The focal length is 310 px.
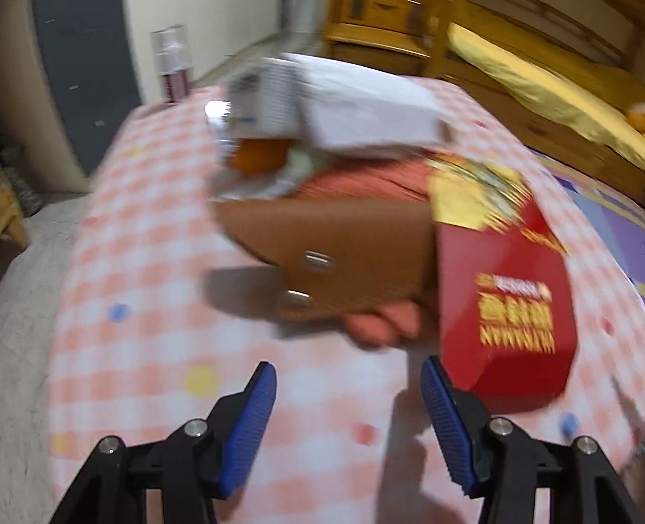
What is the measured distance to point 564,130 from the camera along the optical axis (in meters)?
0.992

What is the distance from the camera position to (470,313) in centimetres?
11.8

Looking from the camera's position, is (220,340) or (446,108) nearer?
(220,340)

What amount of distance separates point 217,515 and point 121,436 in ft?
0.191

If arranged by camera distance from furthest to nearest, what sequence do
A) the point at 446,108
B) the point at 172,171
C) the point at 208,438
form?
the point at 446,108
the point at 172,171
the point at 208,438

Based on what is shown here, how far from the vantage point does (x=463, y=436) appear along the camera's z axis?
0.067m

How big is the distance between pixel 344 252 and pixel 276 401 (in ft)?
0.233

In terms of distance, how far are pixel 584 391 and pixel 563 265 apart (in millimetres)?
78

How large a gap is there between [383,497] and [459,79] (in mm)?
1354

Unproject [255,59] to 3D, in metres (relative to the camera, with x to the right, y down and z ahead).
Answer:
(-0.426, -1.236, 1.573)

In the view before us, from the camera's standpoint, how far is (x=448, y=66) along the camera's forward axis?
3.258ft

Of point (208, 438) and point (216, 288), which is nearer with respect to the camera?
point (208, 438)

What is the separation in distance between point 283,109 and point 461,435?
0.147m

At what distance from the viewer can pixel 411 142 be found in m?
0.161

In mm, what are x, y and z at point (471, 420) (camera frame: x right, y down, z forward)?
(42, 44, 73)

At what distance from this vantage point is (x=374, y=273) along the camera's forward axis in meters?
0.138

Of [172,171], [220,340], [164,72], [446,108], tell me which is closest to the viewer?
[220,340]

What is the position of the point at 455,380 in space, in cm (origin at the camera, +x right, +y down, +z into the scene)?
(5.3, 4.7, 10.9)

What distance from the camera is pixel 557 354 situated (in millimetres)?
107

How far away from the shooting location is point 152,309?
0.484 ft

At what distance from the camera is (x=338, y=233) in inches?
5.24

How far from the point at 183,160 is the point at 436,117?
19.2cm

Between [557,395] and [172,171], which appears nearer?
[557,395]
